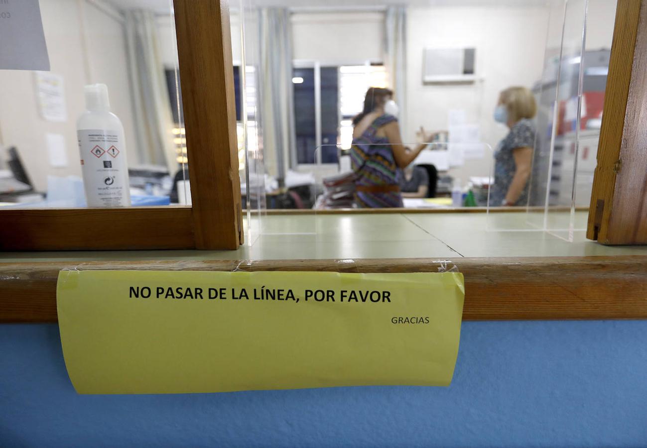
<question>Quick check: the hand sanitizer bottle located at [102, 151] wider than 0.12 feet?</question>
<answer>yes</answer>
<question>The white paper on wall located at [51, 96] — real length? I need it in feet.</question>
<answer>0.9 feet</answer>
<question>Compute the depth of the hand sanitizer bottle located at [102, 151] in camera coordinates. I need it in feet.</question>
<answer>2.4 feet</answer>
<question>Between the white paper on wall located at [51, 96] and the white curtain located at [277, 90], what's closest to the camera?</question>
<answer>the white paper on wall</answer>
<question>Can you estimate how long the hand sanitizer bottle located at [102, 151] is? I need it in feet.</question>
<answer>0.7 feet</answer>
